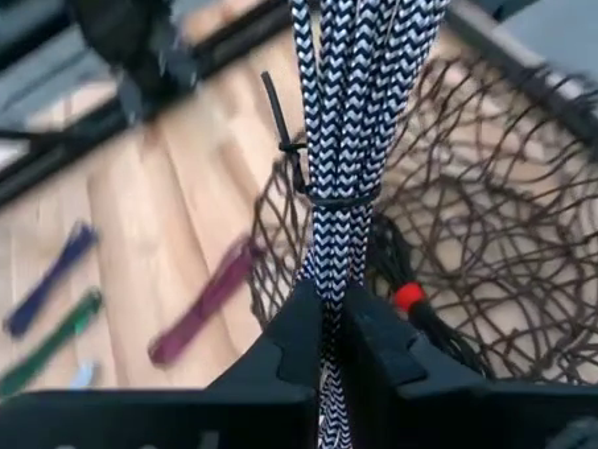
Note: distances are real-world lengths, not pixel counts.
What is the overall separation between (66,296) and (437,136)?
48.8cm

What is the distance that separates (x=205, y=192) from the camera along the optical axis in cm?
54.6

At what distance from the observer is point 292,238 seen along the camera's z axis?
18.54 inches

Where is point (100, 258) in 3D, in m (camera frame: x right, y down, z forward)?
(-0.257, 0.044, 0.553)

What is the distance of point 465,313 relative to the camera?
0.38m

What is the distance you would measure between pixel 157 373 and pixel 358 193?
0.42m

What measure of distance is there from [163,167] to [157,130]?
7.5cm

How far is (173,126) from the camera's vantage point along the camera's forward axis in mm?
627

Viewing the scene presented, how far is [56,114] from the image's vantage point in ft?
2.45

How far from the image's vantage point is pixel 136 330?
0.48 m

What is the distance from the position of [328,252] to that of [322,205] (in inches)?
0.43

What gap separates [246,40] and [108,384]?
509mm

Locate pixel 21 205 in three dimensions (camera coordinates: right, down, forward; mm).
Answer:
(-433, -30, 660)

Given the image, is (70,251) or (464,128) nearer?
(464,128)

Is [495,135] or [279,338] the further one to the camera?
[495,135]

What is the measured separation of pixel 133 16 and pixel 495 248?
506mm

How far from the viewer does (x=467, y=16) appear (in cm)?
52.5

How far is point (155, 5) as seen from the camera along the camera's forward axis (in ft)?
1.96

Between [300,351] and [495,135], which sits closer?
[300,351]

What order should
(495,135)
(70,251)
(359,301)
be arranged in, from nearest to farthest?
(359,301)
(495,135)
(70,251)

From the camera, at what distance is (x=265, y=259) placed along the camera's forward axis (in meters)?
0.47

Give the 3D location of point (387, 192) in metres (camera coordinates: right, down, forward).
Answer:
(0.093, -0.034, 0.461)

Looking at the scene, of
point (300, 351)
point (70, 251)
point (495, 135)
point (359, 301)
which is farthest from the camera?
point (70, 251)
